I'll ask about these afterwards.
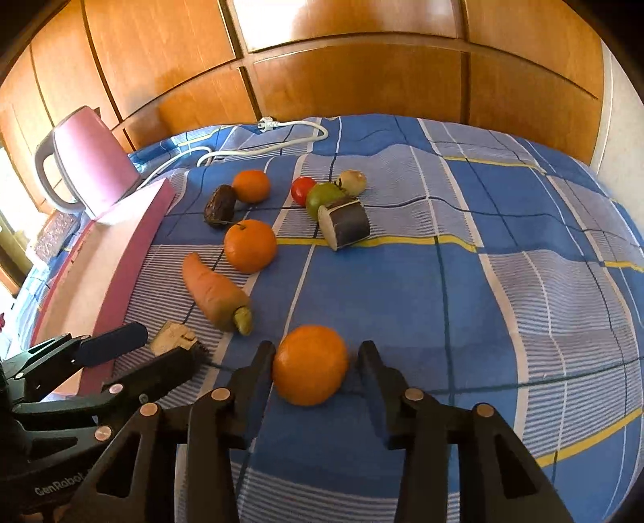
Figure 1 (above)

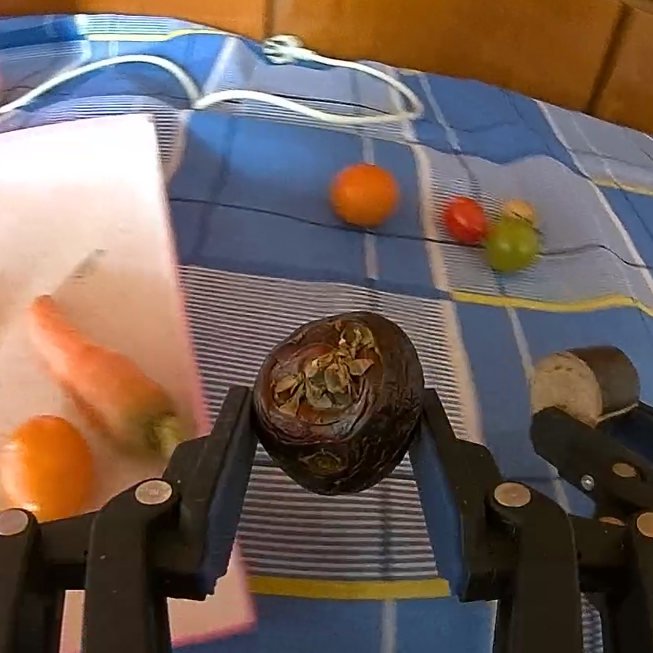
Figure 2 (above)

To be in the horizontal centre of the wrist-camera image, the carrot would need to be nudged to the right.
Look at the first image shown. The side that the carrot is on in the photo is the left.
